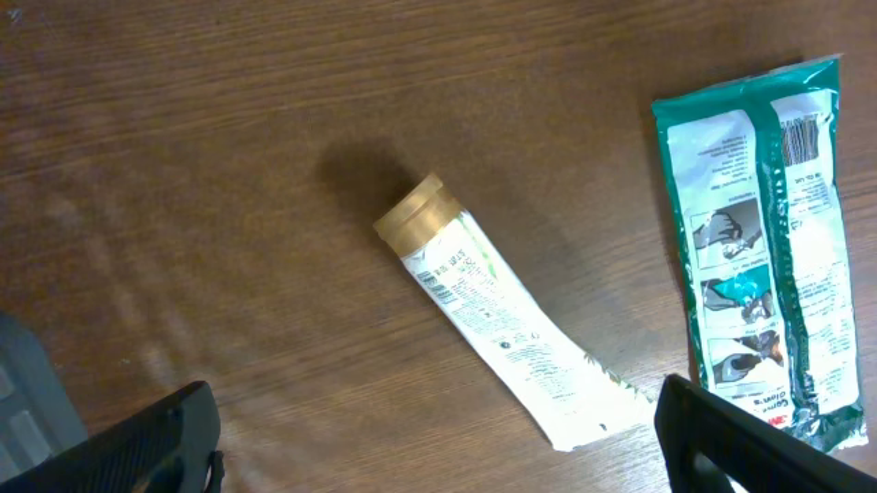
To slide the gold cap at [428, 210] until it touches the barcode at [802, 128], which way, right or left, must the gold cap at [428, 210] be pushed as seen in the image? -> right
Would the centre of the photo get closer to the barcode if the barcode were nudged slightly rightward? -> no
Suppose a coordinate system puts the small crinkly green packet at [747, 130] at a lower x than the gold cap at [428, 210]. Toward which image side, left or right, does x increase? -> left
